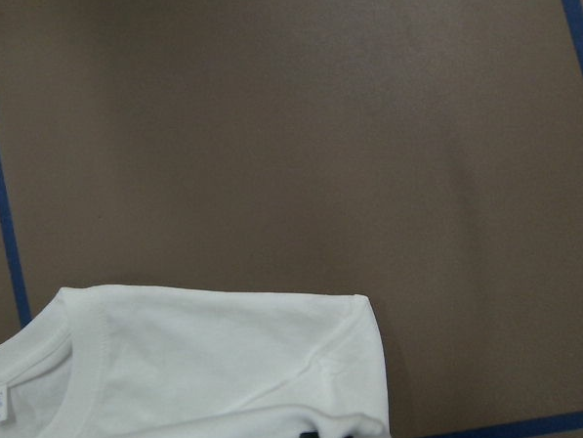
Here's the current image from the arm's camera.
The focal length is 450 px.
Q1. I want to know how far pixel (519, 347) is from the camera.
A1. 26.5 cm

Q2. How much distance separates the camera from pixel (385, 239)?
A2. 28.0 cm

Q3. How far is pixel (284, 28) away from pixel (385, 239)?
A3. 15.2 cm

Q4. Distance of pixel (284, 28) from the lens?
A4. 29.6 cm

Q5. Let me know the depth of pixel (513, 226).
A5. 26.8 cm

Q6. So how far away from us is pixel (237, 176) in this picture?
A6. 29.9 cm

